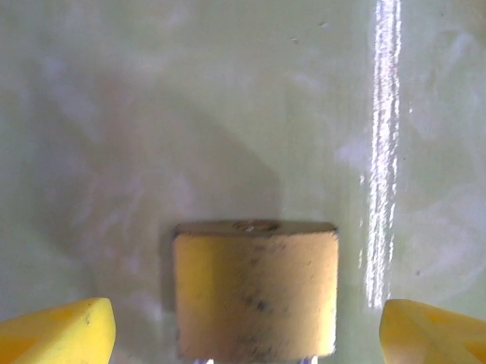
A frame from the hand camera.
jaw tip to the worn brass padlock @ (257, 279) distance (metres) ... 0.007
